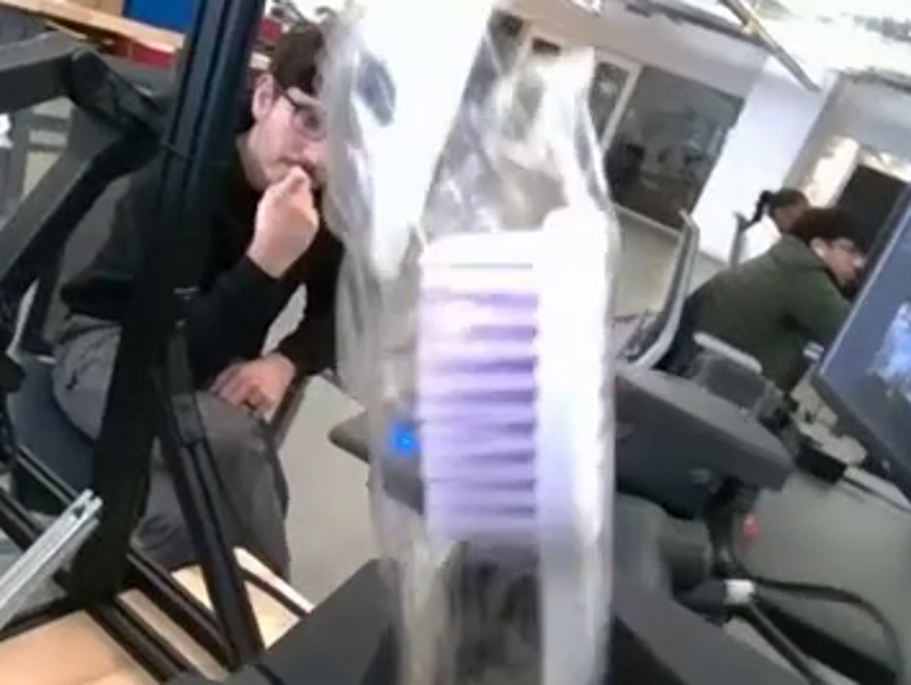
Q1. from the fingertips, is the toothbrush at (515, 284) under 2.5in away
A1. Yes.

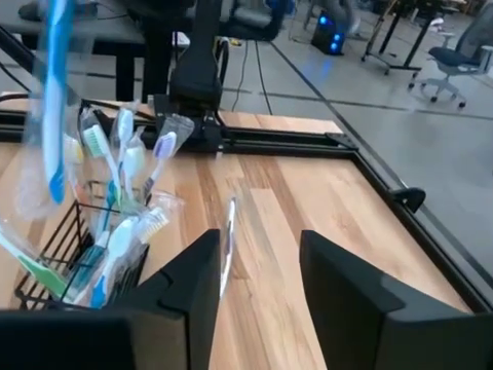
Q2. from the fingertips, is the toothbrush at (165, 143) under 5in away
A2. No.

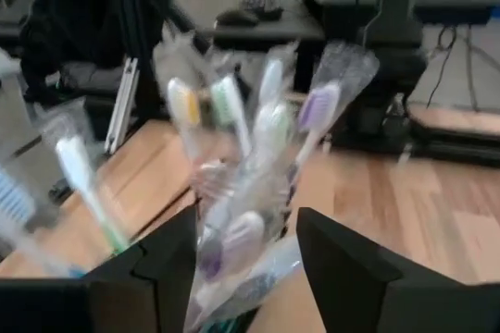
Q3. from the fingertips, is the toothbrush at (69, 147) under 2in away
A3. No.

